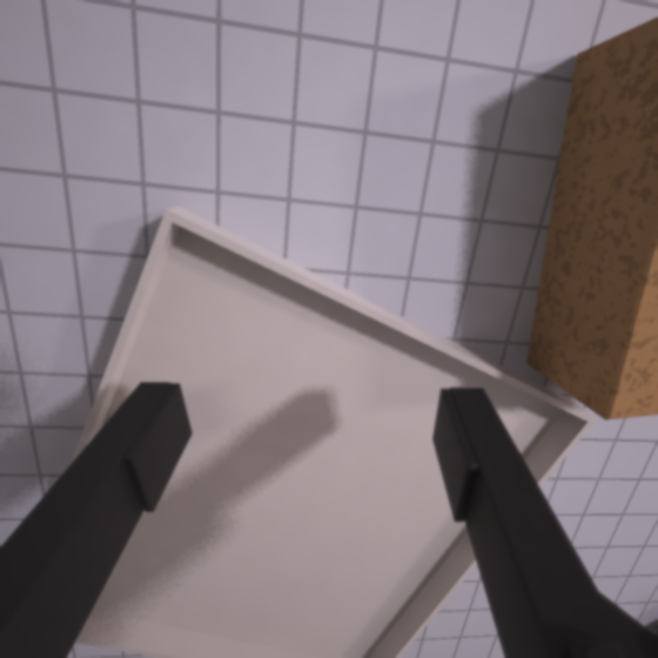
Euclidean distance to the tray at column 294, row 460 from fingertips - 6 cm
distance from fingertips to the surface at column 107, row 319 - 8 cm
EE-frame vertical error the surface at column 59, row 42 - 9 cm up
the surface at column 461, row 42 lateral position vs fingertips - 4 cm to the right
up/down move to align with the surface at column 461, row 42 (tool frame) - 10 cm up
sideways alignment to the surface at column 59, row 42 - 7 cm to the left
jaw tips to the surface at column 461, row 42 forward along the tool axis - 6 cm
